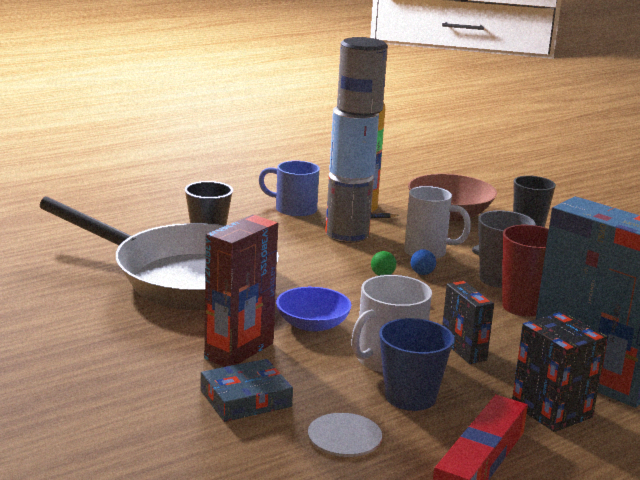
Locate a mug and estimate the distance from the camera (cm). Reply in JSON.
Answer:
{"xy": [294, 187], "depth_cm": 187.6}

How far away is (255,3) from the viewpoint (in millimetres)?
3638

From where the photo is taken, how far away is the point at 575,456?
125.5 centimetres

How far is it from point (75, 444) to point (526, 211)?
893 millimetres

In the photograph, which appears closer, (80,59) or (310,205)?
(310,205)

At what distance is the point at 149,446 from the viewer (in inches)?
48.38

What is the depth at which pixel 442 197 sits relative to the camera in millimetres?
1771

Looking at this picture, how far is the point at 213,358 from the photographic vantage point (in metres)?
1.407

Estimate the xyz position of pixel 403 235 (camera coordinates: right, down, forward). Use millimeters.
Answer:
(141, -8, 1841)

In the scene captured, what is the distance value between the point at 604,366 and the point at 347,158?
22.16 inches

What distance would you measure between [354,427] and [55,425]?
0.347 metres

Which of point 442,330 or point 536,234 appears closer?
point 442,330

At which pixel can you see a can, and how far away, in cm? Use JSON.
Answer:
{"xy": [362, 76], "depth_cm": 168.0}

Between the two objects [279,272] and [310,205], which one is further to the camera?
[310,205]

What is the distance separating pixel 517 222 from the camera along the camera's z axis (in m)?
1.691

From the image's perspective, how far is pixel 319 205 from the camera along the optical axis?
6.396 feet

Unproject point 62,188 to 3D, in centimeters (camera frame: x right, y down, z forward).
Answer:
(-46.4, -9.3, 196.0)

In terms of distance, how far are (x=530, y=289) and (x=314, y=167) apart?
1.696 feet

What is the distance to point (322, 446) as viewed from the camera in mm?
1240
